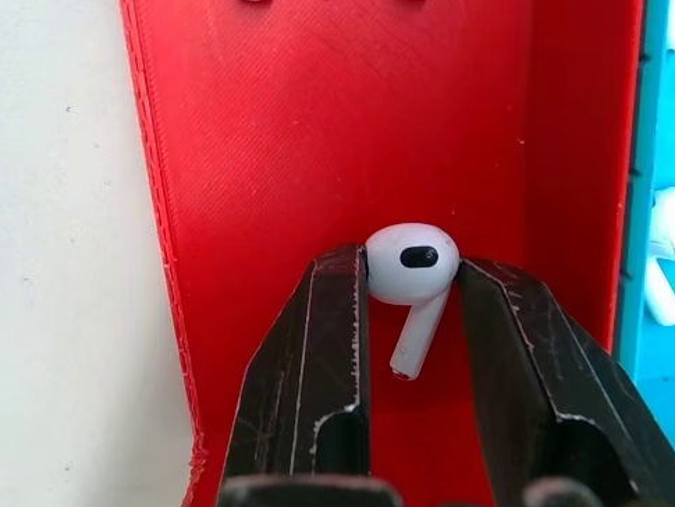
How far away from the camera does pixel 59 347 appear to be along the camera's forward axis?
0.355ft

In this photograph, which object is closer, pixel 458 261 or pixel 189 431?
pixel 458 261

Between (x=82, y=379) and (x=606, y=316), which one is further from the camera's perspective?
(x=82, y=379)

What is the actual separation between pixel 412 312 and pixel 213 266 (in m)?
0.038

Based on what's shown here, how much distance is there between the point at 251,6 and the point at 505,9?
4.4cm

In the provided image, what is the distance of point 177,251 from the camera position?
4.02 inches

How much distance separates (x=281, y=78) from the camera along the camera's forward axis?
94 millimetres

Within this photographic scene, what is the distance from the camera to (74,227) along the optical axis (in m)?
0.101

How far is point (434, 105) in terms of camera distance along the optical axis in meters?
0.098

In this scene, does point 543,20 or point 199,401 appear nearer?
point 543,20

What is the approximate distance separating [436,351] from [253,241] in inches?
1.70

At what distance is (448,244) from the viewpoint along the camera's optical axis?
0.307ft

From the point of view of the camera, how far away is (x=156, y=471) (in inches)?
4.69

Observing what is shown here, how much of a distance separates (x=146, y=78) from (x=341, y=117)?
0.109 feet

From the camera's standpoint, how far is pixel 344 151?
0.099m

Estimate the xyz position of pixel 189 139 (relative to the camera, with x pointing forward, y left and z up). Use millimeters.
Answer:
(95, 25, 20)

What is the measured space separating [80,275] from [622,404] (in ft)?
0.302

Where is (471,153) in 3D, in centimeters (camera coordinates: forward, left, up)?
(10.2, -2.5, 1.9)

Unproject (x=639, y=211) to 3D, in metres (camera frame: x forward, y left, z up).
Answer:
(0.078, -0.045, 0.006)

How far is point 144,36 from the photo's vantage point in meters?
0.090
